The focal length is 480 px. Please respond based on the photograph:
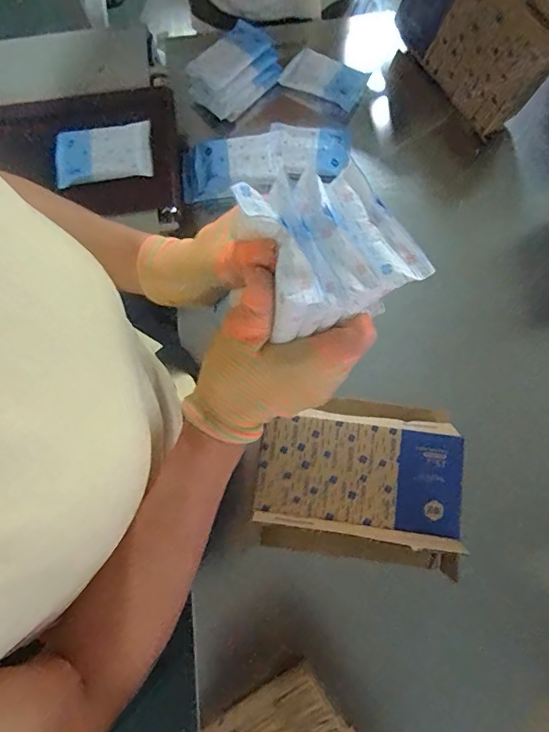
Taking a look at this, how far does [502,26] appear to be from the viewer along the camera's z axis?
0.624m

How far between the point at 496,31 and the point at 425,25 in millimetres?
124

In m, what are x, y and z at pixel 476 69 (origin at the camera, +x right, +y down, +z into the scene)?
(0.288, -0.424, 0.684)

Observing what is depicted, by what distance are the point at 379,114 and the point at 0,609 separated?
0.880 metres

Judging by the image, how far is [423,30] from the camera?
0.721 m

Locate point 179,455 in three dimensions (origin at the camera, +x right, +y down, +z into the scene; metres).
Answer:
(-0.064, 0.060, 0.323)

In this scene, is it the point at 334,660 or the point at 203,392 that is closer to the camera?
the point at 203,392

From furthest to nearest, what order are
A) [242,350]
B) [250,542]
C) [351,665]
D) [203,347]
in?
[250,542]
[351,665]
[203,347]
[242,350]

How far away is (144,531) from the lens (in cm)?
31.3

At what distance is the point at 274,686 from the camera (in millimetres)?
575

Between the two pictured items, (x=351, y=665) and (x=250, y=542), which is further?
(x=250, y=542)

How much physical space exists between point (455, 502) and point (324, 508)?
0.507 feet

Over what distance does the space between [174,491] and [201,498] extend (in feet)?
0.060

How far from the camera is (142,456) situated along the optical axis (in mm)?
248

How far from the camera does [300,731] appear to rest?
1.599 ft

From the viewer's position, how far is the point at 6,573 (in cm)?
18.9

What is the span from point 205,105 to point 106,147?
0.190 metres

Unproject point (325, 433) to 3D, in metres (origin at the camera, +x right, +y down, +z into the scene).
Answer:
(0.062, 0.081, 0.582)

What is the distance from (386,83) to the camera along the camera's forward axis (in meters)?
0.843

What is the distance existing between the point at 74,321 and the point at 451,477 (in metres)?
0.481

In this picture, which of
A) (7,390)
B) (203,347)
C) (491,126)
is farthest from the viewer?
(491,126)

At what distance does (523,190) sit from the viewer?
839 millimetres

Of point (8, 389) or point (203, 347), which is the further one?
point (203, 347)
